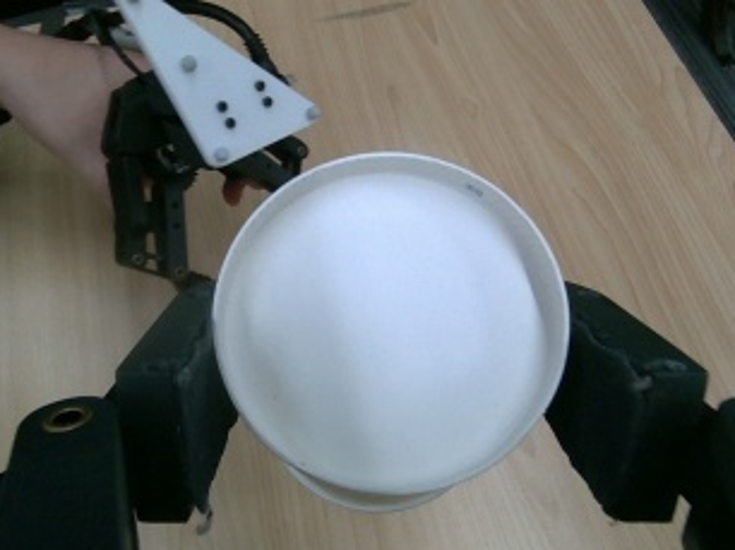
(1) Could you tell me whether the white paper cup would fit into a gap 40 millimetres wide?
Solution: nope
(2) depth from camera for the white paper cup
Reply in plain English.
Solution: The white paper cup is at a depth of 79 millimetres.
